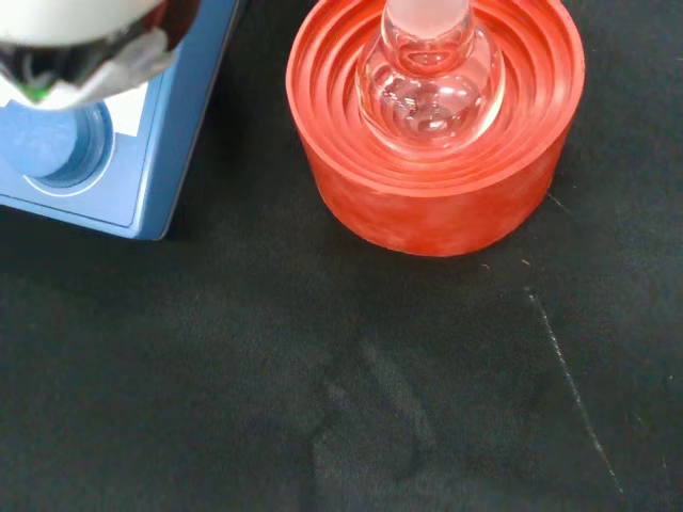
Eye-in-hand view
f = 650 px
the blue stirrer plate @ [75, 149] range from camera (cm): 22
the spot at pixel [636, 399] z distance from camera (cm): 21
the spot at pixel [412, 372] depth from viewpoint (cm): 22
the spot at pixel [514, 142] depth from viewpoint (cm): 21
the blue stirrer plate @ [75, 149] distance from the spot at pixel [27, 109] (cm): 2
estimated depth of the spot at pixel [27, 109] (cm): 22
